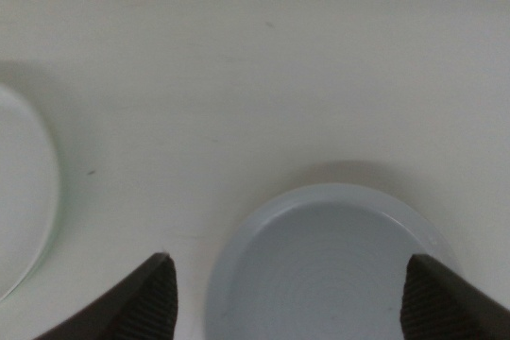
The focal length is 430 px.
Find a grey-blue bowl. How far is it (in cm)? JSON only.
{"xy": [331, 260], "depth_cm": 31.4}
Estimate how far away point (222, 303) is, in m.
0.32
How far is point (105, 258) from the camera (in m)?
0.33
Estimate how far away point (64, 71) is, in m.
0.37
